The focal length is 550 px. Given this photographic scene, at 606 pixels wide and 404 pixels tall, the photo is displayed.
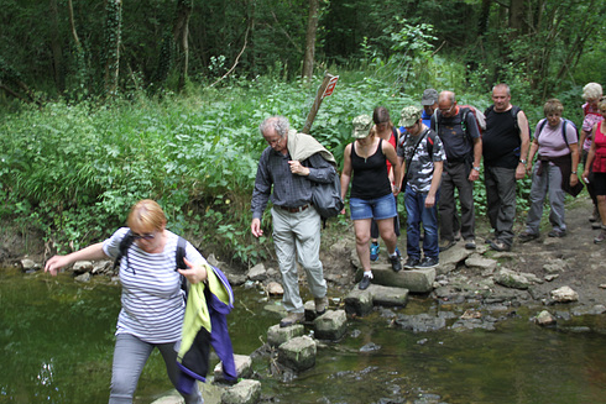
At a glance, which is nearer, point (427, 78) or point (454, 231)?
point (454, 231)

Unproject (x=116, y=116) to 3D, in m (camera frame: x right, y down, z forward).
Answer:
(-3.90, -1.79, 11.37)

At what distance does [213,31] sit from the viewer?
69.2 ft

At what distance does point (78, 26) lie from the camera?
19.3 m

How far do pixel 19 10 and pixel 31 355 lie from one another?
669 inches

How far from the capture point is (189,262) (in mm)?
3698

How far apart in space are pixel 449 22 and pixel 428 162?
16.9 meters

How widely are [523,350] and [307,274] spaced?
92.9 inches

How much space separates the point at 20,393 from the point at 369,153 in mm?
4522

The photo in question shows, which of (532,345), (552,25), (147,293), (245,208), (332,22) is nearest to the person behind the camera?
(147,293)

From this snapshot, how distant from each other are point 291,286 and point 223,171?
3.29m

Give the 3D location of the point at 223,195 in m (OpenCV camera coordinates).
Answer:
(-1.37, -0.11, 9.38)

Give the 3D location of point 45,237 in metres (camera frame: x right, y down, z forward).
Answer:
(-4.69, 0.65, 9.80)

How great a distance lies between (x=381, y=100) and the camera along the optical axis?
379 inches

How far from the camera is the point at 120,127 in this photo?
10.5 m

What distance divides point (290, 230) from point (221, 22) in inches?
661

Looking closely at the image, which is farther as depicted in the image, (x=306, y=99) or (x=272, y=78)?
(x=272, y=78)

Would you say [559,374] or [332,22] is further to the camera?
[332,22]

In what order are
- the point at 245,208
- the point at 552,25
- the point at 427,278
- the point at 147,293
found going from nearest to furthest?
1. the point at 147,293
2. the point at 427,278
3. the point at 245,208
4. the point at 552,25

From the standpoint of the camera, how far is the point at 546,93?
550 inches

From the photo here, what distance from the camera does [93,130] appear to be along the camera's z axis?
33.2ft

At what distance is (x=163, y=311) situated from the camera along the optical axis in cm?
371

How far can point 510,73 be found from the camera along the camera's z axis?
12.8 meters
